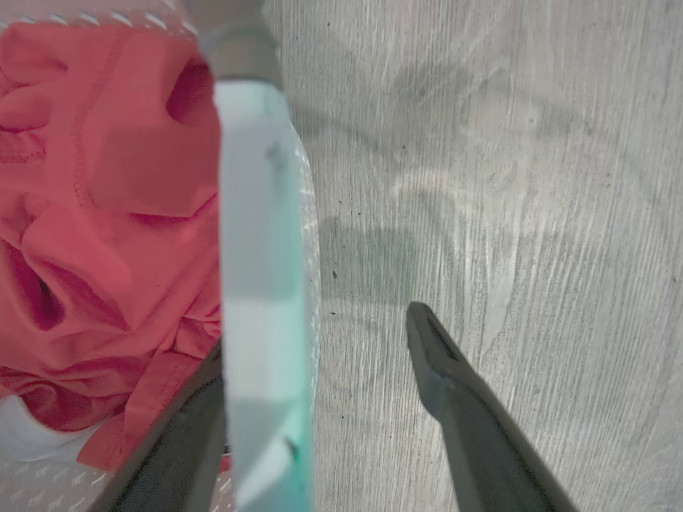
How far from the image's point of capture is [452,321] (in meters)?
0.21

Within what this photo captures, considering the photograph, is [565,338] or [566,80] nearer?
[566,80]

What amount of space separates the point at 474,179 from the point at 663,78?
0.10 metres

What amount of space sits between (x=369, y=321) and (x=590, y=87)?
6.78 inches

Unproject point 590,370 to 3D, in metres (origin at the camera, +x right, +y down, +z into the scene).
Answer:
(0.147, 0.068, 0.208)

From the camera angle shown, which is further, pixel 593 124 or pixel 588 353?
pixel 588 353

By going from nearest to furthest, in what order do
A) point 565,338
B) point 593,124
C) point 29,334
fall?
point 29,334 → point 593,124 → point 565,338

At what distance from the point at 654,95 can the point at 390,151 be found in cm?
13.5

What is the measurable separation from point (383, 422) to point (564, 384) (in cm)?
11.3

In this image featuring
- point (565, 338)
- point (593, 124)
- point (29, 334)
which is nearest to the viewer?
point (29, 334)

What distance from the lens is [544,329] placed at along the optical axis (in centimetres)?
20.7

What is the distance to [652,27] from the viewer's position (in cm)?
16.9

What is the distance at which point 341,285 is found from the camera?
216 millimetres

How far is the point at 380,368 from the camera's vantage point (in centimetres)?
22.4

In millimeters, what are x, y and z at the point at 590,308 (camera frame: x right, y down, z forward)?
(141, 30, 201)

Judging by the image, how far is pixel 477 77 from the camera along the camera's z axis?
183 millimetres

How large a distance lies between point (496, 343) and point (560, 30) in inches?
6.71

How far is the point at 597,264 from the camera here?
196 mm

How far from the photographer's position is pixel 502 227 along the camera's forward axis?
0.20 metres

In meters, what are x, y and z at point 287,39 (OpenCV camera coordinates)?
(-0.029, -0.118, 0.188)

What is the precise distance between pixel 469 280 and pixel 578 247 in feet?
0.20

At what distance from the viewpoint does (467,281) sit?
0.21m
